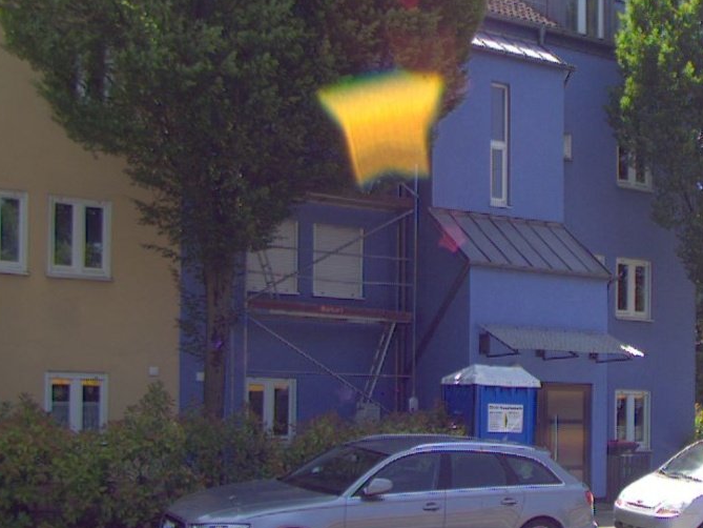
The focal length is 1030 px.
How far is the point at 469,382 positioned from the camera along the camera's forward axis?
49.3 feet

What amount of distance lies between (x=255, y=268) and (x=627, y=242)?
8275mm

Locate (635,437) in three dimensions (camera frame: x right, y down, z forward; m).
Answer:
(6.13, 3.54, 21.54)

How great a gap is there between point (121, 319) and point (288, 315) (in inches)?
113

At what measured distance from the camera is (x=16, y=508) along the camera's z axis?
42.0ft

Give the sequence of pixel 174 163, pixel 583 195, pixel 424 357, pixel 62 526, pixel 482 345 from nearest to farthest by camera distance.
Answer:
pixel 62 526
pixel 174 163
pixel 482 345
pixel 424 357
pixel 583 195

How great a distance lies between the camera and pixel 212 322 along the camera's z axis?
15.7 metres

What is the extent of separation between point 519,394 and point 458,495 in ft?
16.8

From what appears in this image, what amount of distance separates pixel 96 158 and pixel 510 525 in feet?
32.9

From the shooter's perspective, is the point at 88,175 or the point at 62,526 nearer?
the point at 62,526

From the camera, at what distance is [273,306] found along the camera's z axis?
17.7 m

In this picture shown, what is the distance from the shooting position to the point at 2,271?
55.8 feet

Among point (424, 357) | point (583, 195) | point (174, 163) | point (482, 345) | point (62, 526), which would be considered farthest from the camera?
point (583, 195)

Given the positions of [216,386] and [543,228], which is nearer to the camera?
[216,386]

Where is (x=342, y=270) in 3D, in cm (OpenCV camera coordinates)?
(-14, 14, 1930)

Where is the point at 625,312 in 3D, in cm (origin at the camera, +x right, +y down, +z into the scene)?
(588, 97, 2169)

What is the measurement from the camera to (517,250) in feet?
59.5

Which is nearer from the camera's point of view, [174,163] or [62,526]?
[62,526]

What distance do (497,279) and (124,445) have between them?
710 centimetres

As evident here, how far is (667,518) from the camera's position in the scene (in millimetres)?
12076

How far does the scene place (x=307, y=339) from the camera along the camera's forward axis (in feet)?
61.7

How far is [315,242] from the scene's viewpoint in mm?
19154

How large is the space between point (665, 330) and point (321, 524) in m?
14.2
